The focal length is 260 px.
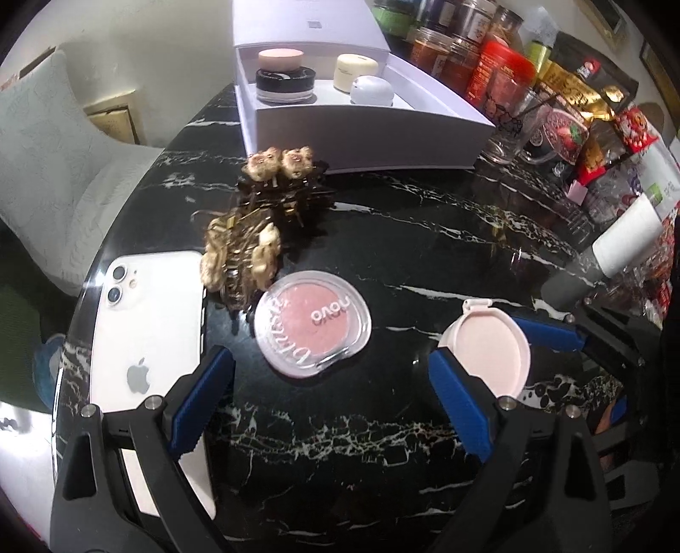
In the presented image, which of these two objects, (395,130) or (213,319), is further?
(395,130)

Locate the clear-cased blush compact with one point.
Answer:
(312, 324)

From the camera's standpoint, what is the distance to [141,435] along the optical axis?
49mm

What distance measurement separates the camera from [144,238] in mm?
141

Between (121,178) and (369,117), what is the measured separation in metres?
0.715

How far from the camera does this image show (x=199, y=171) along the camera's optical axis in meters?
0.177

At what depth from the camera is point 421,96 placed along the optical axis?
26.6 cm

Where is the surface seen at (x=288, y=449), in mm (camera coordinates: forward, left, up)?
(100, 20, -82)

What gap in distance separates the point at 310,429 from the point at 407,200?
0.170 meters

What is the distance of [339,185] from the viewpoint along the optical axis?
188 mm

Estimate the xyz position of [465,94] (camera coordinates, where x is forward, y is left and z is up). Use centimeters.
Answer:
(35.8, -24.8, 33.2)

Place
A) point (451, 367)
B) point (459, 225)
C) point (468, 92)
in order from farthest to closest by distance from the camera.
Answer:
point (468, 92), point (459, 225), point (451, 367)

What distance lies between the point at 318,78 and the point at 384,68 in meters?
0.107

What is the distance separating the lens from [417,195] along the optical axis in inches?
7.79

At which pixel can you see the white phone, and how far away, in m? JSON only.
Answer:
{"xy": [144, 340], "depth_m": 0.105}

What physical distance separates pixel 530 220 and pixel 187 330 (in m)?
0.316

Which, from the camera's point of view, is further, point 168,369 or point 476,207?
point 476,207

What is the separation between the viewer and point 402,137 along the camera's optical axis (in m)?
0.179

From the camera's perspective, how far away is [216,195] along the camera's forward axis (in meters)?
0.166
